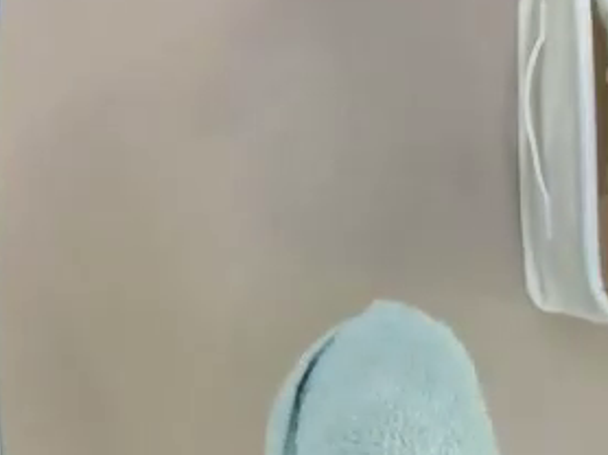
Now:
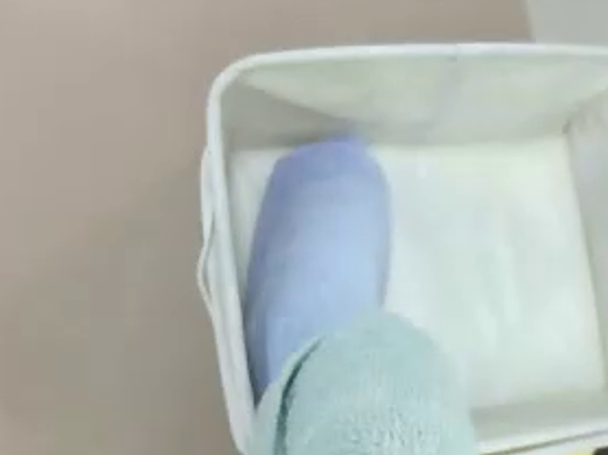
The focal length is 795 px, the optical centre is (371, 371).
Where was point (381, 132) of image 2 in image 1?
out of view
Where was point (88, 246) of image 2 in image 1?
out of view
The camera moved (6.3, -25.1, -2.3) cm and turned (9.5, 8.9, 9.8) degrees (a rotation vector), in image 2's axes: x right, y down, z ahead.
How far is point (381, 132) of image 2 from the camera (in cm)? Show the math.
Match in image 1: out of view, so can't triangulate
Estimated depth ≈ 51.3 cm
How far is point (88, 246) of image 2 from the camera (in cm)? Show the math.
Match in image 1: out of view, so can't triangulate
Estimated depth ≈ 49.9 cm
